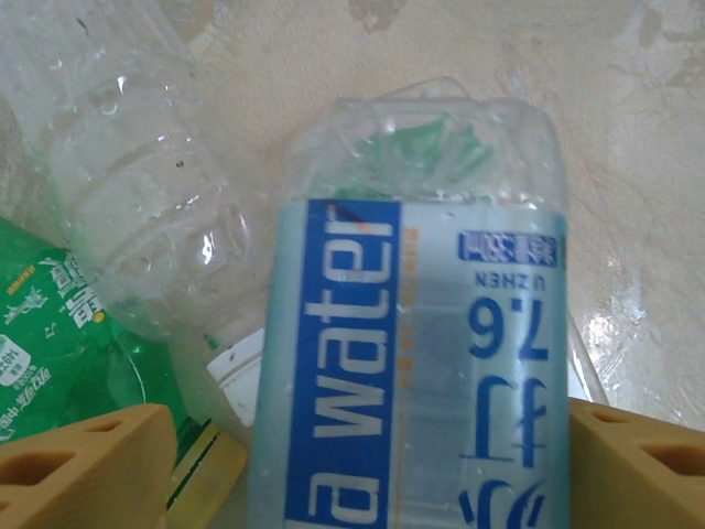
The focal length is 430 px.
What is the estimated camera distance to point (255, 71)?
0.597ft

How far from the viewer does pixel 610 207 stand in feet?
0.560

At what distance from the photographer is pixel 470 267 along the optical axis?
0.219 ft

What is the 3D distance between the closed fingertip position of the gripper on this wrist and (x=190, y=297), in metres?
0.055

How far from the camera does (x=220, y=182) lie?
0.130 metres

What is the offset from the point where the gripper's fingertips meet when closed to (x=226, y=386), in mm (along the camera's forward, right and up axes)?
(24, -34, 0)

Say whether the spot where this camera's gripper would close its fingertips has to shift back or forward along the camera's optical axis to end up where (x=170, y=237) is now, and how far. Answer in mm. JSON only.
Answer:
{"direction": "forward", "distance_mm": 25}

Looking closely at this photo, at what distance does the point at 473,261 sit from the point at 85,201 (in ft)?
0.345

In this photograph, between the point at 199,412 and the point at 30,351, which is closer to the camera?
the point at 30,351

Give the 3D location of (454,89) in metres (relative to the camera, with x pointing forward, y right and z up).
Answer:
(0.180, 0.045, 0.072)

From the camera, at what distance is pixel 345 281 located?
0.070 metres

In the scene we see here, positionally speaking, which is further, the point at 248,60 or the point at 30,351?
the point at 248,60

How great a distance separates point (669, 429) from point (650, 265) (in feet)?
0.384

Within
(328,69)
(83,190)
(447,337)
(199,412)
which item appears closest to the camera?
(447,337)

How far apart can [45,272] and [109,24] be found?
7.7 cm

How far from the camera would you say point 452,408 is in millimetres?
65

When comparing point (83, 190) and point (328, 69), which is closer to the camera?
point (83, 190)

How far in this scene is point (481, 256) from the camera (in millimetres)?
67

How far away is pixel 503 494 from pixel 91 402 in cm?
12.3

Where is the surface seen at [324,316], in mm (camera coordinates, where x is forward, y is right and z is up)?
(70, -4, -9)

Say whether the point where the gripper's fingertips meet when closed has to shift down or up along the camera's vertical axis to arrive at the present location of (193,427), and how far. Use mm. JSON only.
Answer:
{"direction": "down", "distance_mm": 20}

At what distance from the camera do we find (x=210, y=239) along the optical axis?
11.9 centimetres

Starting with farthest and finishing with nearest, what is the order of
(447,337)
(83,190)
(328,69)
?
(328,69) > (83,190) > (447,337)

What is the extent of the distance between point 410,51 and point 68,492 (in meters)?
0.186

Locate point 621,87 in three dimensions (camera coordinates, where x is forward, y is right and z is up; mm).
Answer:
(180, 116, 74)

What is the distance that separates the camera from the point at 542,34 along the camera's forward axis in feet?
0.604

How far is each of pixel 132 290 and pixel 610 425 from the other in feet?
0.374
